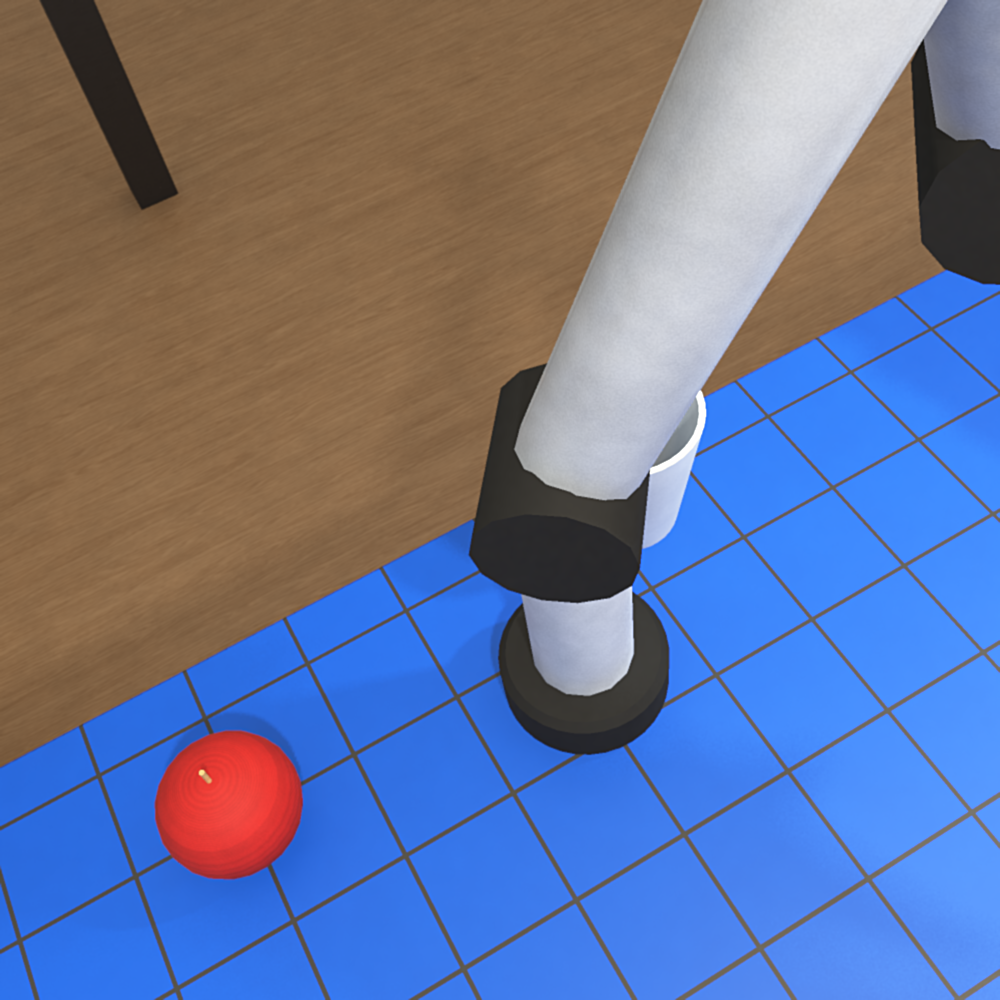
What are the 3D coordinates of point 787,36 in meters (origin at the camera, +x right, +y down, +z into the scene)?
(0.061, -0.099, 0.249)

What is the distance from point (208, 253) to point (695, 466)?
1.437 metres

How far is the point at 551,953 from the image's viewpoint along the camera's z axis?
522mm

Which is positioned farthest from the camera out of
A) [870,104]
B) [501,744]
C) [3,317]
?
[3,317]

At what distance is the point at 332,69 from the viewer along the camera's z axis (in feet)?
7.047

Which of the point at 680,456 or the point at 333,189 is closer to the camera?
the point at 680,456

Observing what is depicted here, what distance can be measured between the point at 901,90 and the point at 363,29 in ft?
3.238

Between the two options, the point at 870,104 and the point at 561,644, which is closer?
the point at 870,104

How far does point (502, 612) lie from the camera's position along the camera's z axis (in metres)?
0.620

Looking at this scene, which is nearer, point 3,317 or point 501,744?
point 501,744

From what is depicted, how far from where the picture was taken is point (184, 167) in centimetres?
203.9

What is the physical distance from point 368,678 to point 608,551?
0.759 ft

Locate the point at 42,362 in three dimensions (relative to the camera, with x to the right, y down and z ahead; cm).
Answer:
(-71.3, -21.4, 181.5)

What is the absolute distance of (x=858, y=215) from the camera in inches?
70.90

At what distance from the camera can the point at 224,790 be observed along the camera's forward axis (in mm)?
517

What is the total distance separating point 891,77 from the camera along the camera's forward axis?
10.27 inches

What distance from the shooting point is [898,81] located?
196.2 cm

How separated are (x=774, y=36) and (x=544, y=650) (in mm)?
325

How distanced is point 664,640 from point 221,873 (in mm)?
232

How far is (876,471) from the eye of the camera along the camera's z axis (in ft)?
2.113

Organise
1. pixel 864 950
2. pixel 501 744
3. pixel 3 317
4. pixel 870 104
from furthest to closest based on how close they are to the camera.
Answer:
pixel 3 317, pixel 501 744, pixel 864 950, pixel 870 104

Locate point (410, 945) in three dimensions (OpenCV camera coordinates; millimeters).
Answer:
(-41, 203, 531)

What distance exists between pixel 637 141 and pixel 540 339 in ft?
1.493
